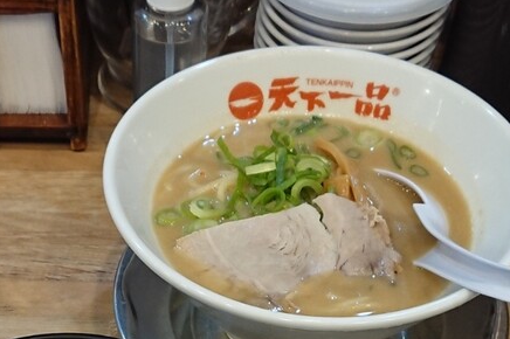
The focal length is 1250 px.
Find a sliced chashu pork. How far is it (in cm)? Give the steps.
Location: (296, 246)
Endpoints: (184, 253), (390, 239)
Apparent size = sqrt((390 - 184)**2 + (253 - 239)**2) = 206 px
Real size ~ 10.2 cm
Distance from the camera = focal length * real size / apparent size = 1250 * 10.2 / 206 = 61.9 cm
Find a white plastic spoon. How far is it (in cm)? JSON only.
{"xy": [462, 257], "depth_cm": 59.7}
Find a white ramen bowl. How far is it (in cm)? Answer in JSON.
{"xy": [349, 98], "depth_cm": 69.4}
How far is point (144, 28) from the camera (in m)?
0.763
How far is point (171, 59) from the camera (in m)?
0.773
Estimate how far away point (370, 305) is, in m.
0.617
